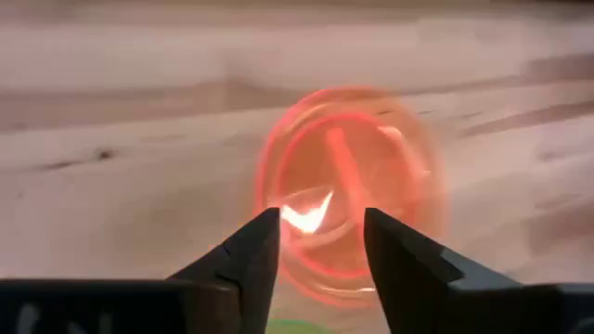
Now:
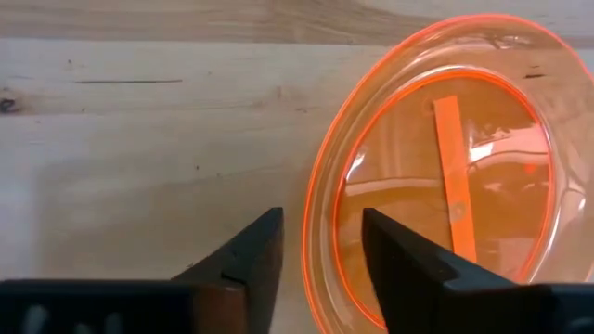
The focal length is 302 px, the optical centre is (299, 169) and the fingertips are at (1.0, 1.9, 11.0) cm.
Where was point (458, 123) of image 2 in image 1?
[345, 143]
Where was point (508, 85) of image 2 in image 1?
[369, 120]
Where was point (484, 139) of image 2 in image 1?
[363, 150]
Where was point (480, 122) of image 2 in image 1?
[357, 141]
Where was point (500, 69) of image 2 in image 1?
[362, 111]
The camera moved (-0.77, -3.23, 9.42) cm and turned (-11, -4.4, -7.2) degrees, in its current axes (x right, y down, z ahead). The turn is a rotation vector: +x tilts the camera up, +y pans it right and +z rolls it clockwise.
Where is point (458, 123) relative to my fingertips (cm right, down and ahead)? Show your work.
In image 1: (345, 143)
Lens distortion: small
Without the rotation = (345, 143) rotated by (11, 4.4, 7.2) degrees = (378, 90)
Disparity in x = 378 - 458 = -80 px
Pixels from centre = 378 - 299 = 79 px
Depth = (focal length * move right - pixels from centre * move ahead) / disparity = (302 * (-0.77) - 79 * 9.42) / (-80) = (-232.54 - 744.18) / (-80) = -976.72 / (-80) = 12.2 cm
Right of the camera = (x - centre x) * depth / focal length = (458 - 299) * 12.2 / 302 = 6.4 cm
Down from the camera = (y - centre y) * depth / focal length = (123 - 169) * 12.2 / 302 = -1.9 cm
From the fingertips = (right, down, depth) - fingertips = (6.4, -1.9, 12.2) - (1.0, 1.9, 11.0) = (5.4, -3.8, 1.2) cm
Would closing now pinch that exact spot? no
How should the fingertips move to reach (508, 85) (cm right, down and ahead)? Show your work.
In image 1: (369, 120)
Lens distortion: small
Without the rotation = (369, 120) rotated by (11, 4.4, 7.2) degrees = (408, 68)
Disparity in x = 408 - 508 = -100 px
Pixels from centre = 408 - 299 = 109 px
Depth = (focal length * move right - pixels from centre * move ahead) / disparity = (302 * (-0.77) - 109 * 9.42) / (-100) = (-232.54 - 1026.78) / (-100) = -1259.32 / (-100) = 12.6 cm
Right of the camera ~ 8.9 cm
Down from the camera ~ -3.5 cm
From the fingertips = (right, down, depth) - fingertips = (8.9, -3.5, 12.6) - (1.0, 1.9, 11.0) = (7.9, -5.4, 1.6) cm
Would closing now pinch that exact spot? no
